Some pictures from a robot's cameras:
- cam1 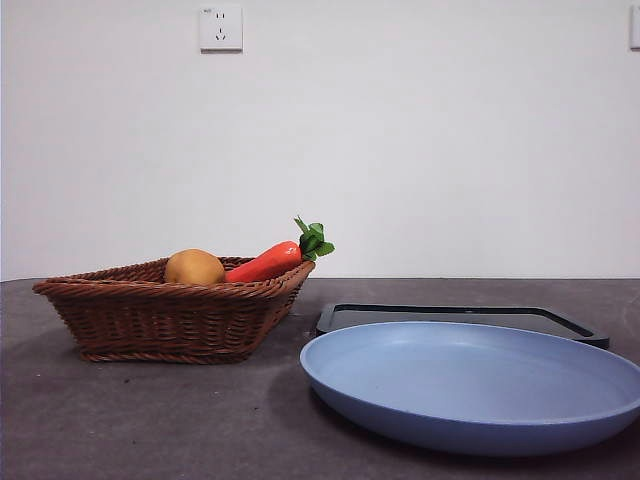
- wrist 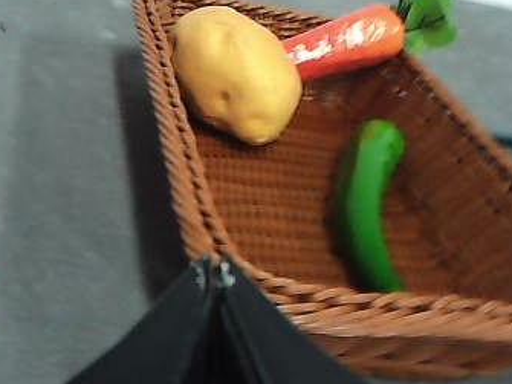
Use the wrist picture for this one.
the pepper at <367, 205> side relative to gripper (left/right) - right
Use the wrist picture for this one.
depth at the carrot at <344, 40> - 45.2 cm
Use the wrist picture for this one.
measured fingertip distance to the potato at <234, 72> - 25.4 cm
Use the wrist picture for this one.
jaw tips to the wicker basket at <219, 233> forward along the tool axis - 10.3 cm
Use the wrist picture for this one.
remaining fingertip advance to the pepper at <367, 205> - 19.6 cm
